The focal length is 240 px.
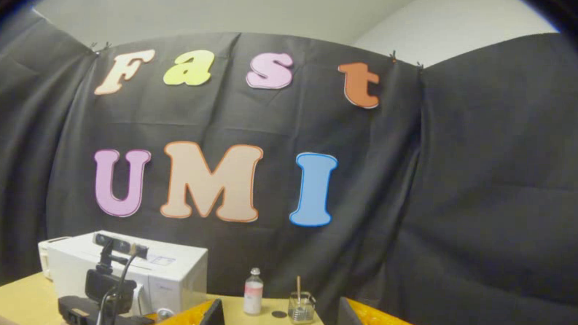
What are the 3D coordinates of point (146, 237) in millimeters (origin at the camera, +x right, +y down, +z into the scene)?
(-577, 316, 762)

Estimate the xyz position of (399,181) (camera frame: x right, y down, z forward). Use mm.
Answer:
(468, 73, 914)

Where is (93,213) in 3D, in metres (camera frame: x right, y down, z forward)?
(-0.844, 0.195, 0.723)

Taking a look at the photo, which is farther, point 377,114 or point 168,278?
point 377,114

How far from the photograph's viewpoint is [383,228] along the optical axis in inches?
34.90

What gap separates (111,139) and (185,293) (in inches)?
32.50

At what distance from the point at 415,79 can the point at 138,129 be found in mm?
1307

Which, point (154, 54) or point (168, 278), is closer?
point (168, 278)

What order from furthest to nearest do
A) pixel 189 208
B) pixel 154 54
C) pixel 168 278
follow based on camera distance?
pixel 154 54 > pixel 189 208 > pixel 168 278

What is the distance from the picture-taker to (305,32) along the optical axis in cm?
218.8

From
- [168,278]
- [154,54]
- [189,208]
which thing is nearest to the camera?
[168,278]

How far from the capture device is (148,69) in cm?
93.0

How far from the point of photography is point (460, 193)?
64.4 cm

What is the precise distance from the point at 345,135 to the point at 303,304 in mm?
763

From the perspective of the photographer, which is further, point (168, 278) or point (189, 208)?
point (189, 208)

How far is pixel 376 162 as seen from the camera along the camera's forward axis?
918mm

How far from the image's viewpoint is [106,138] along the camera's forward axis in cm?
81.0

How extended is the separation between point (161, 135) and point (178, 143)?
0.093 meters

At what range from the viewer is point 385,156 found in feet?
3.001

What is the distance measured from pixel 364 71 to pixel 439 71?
37.2cm

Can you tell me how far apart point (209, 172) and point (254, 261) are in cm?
43.3

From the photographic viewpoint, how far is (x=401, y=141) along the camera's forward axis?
91.5 centimetres

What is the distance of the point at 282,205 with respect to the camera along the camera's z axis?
0.877 metres
